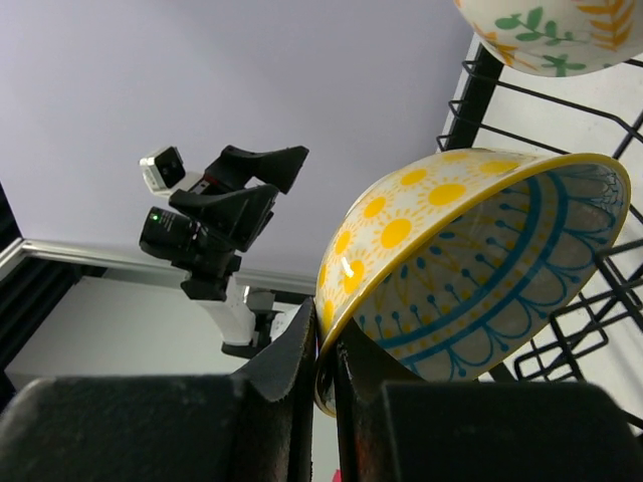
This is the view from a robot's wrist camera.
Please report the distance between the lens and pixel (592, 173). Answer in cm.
About 13 centimeters from the camera.
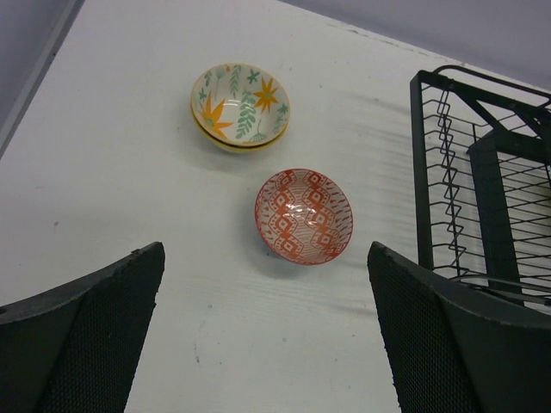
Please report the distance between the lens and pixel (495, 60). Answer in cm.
About 67 centimeters from the camera.
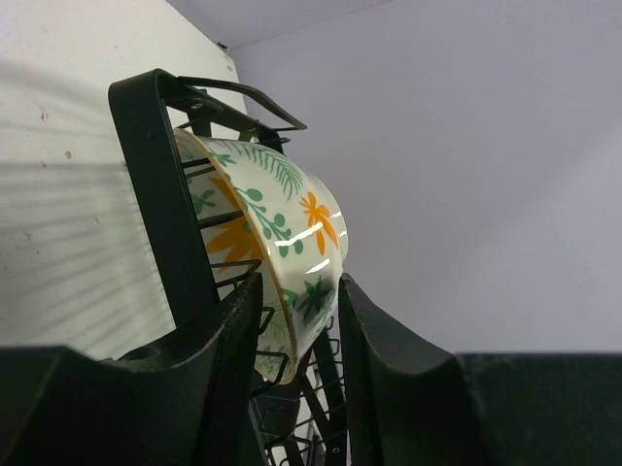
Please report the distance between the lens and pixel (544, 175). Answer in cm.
About 76 centimeters from the camera.
